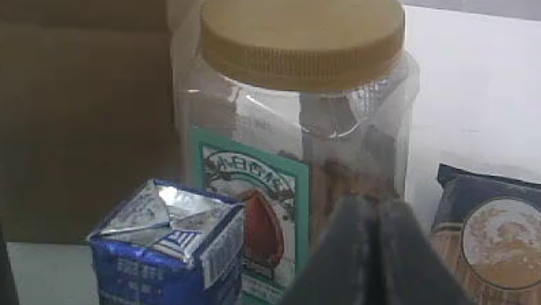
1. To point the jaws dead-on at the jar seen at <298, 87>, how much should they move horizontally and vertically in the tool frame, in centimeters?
To line the gripper up with the jar seen at <298, 87> in its own frame, it should move 2.7 cm to the left and 3.0 cm down.
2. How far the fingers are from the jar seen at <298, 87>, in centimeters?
The jar seen at <298, 87> is 15.9 cm away.
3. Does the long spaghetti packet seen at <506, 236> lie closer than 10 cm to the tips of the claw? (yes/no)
no
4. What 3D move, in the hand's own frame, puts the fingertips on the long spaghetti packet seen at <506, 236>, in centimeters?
It's 7.8 cm to the right, 14.3 cm down and 21.6 cm forward.
